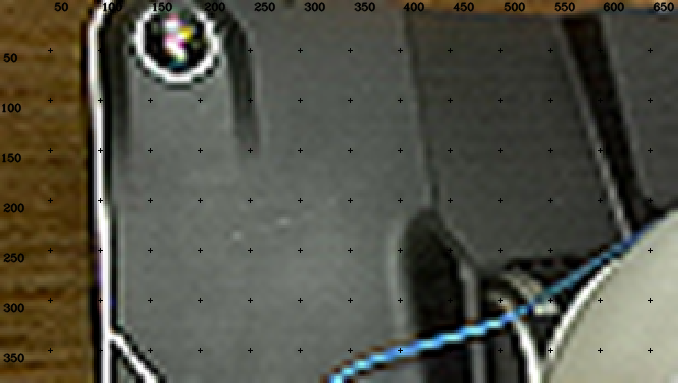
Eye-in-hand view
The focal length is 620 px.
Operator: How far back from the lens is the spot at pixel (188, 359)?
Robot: Roughly 39.7 cm from the viewpoint.
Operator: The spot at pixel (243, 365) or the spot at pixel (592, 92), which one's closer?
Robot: The spot at pixel (243, 365) is the nearer one.
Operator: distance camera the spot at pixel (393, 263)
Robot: The spot at pixel (393, 263) sits about 43.8 cm away.
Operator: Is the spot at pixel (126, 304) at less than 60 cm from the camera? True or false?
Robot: True
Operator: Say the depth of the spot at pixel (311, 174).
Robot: About 45.1 cm.
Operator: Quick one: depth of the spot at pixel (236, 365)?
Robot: Its depth is about 40.0 cm.
